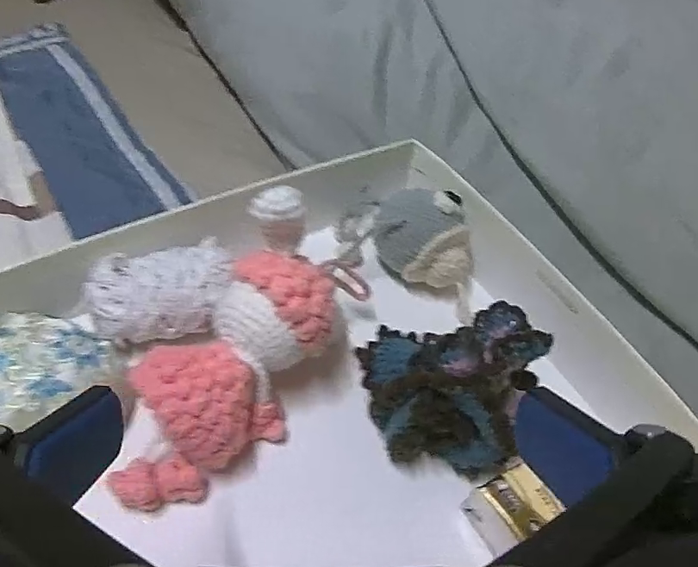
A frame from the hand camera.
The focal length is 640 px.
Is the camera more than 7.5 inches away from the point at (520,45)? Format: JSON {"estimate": true}
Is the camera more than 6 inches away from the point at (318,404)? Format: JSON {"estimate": true}
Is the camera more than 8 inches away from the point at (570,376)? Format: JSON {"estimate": true}
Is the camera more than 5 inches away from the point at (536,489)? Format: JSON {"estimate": true}
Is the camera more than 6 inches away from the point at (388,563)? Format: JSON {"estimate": true}
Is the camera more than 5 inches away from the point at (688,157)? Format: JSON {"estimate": true}
